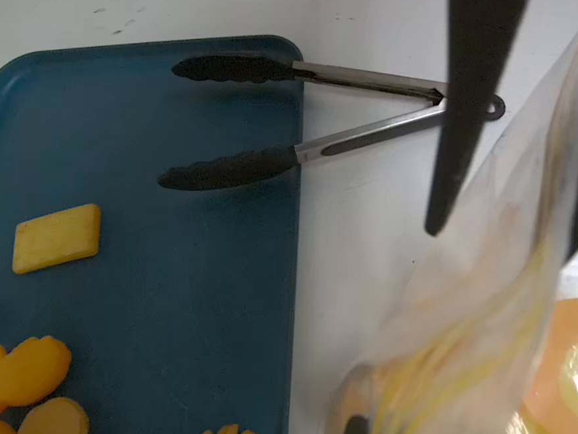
sensor-to-point (284, 392) distance: 27.4 cm
point (185, 307) z distance from camera: 30.9 cm
point (16, 32) distance from viewpoint: 46.1 cm
sensor-to-point (323, 370) distance: 27.7 cm
point (16, 32) to point (327, 109) straight line: 31.0 cm
point (77, 318) distance from lens: 32.4 cm
point (327, 109) distance from viewpoint: 34.9 cm
estimated depth of point (326, 42): 37.5 cm
